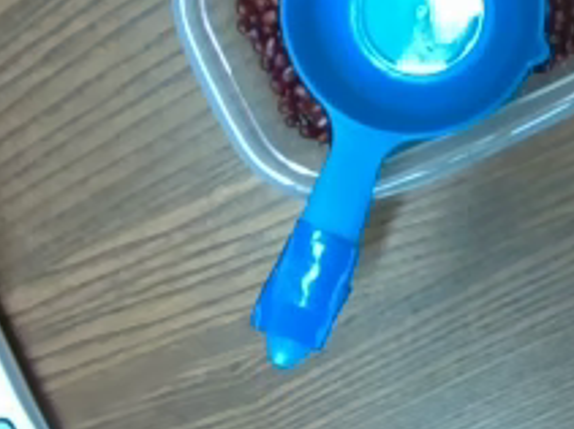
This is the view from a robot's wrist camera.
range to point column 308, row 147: 12.4 in
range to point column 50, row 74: 15.3 in
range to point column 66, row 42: 15.1 in
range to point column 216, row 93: 11.8 in
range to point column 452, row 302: 14.8 in
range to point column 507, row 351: 14.8 in
